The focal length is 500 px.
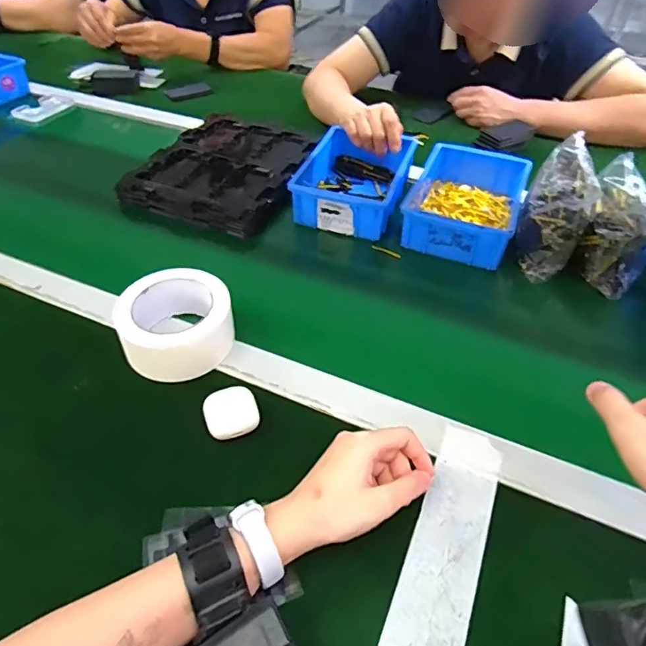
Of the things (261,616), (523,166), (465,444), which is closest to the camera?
(261,616)

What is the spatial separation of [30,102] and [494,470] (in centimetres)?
99.8

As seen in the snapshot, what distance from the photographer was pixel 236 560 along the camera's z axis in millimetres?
328

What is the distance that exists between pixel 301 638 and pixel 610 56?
955mm

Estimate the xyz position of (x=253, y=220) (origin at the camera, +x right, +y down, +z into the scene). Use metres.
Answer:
(-0.092, -0.138, 0.650)

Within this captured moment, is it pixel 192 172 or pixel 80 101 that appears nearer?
pixel 192 172

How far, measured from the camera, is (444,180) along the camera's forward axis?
0.726 meters

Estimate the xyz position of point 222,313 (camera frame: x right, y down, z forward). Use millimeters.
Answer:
(-97, -10, 474)

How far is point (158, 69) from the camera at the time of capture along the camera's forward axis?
3.436ft

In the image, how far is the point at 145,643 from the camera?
304 millimetres

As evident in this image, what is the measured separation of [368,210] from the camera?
2.058 ft

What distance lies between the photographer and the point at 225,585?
32.5cm

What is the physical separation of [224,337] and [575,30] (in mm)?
816

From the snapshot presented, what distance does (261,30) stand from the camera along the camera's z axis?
1.095 metres

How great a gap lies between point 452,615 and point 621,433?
175 millimetres

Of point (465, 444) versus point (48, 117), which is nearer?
point (465, 444)

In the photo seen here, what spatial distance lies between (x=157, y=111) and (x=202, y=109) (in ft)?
0.285

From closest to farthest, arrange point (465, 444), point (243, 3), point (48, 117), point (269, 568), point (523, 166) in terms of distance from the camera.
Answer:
1. point (269, 568)
2. point (465, 444)
3. point (523, 166)
4. point (48, 117)
5. point (243, 3)

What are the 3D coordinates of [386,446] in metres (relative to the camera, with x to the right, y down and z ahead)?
(0.048, 0.093, 0.385)

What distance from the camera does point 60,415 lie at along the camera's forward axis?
0.461 metres

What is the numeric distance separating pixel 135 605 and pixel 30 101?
94.1cm

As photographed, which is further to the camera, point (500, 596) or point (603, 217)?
point (603, 217)

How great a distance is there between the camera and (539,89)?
89.9cm
